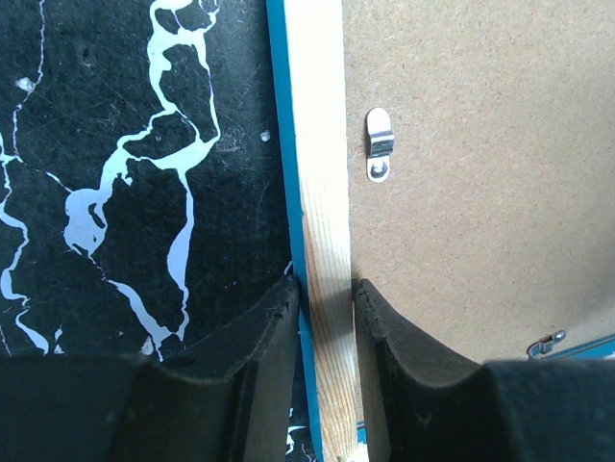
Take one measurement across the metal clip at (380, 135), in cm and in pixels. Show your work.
Actual size ≈ 2.3 cm
Endpoints: (380, 108), (381, 181)
Size in the image = √((381 - 380)² + (181 - 108)²) = 73 px
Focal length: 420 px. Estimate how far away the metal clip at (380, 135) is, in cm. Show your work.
Depth = focal length × actual size / size in the image = 420 × 2.3 / 73 = 13.2 cm
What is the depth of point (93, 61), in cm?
10.4
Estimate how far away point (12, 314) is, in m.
0.124
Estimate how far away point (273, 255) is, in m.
0.145
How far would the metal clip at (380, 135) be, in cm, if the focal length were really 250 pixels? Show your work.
Depth = focal length × actual size / size in the image = 250 × 2.3 / 73 = 7.9 cm
